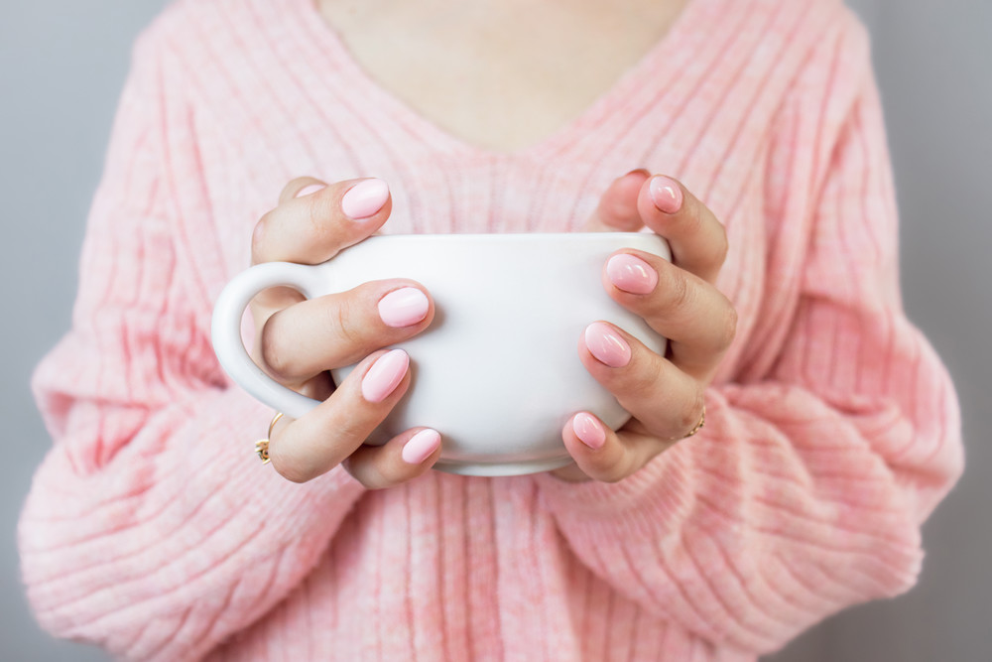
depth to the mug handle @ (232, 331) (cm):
31.5
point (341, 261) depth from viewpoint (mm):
325
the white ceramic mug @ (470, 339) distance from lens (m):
0.309
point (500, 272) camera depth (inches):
11.9
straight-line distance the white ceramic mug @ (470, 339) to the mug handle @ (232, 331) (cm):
7.7
